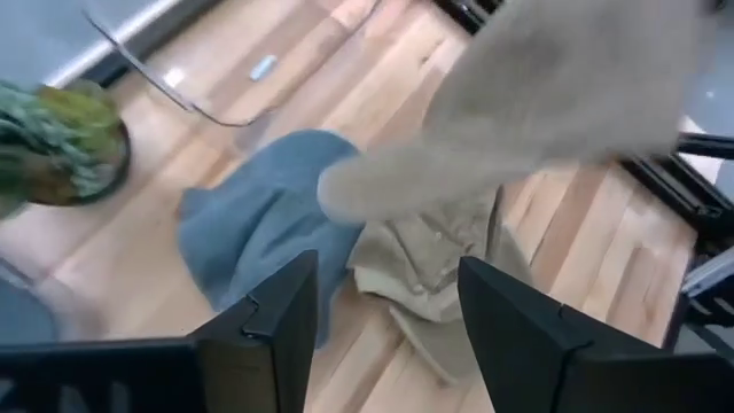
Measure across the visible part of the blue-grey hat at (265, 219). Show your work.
Real span ≈ 17.9 cm
Endpoints: (184, 193), (351, 247)
Span in pixels = sqrt((351 - 184)^2 + (247 - 193)^2) = 176 px
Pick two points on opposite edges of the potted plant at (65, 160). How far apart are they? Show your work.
Real span ≈ 9.4 cm
Endpoints: (65, 88), (65, 204)
Span in pixels = 204 - 88 = 116 px
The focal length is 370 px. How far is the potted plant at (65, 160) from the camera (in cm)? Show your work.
Depth = focal length * real span / span in pixels = 370 * 9.4 / 116 = 30.0 cm
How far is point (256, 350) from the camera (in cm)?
5.5
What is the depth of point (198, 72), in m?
0.415
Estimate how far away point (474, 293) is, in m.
0.094
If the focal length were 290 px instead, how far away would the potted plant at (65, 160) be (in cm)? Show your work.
Depth = focal length * real span / span in pixels = 290 * 9.4 / 116 = 23.5 cm
